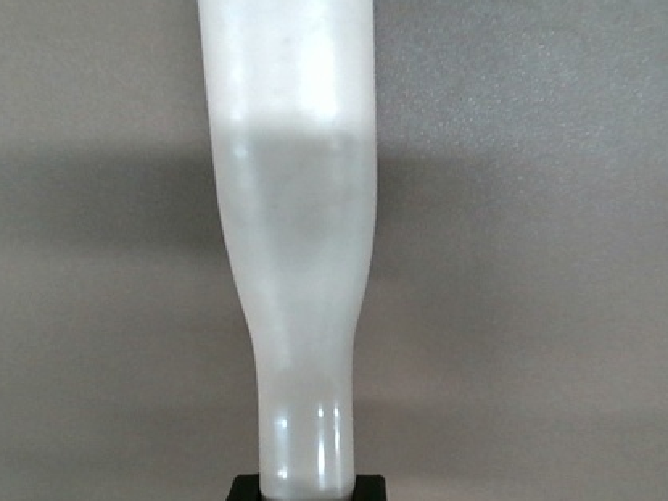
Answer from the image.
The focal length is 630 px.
So how far away from us is the beige brush seen at (288, 218) in this picture? (in centimeters)
Depth: 13.4 cm.
i need the depth for pixel (185, 266)
(in centimeters)
Somewhere near 19.5 cm.
Can you measure pixel (544, 440) to the beige brush seen at (288, 218)? (in centimeters)
About 11.8 cm apart.
What distance separates pixel (348, 474) from the camera? (in centimeters)
Depth: 14.1 cm.
From the camera's point of view, how much farther is pixel (45, 437) than pixel (232, 41)? (in centimeters)
Roughly 7.9 cm farther from the camera.
